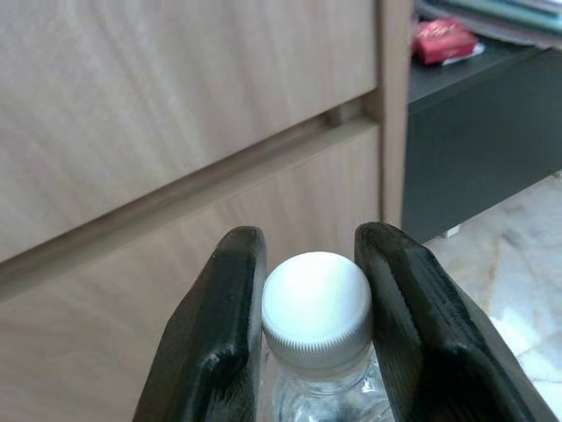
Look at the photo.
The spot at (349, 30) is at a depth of 5.9 inches.
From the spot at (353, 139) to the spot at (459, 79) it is 12.7 inches.
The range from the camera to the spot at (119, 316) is 7.6 inches.
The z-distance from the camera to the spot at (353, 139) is 7.5 inches.
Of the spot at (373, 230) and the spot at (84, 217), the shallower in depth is the spot at (373, 230).
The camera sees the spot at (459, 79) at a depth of 17.0 inches.
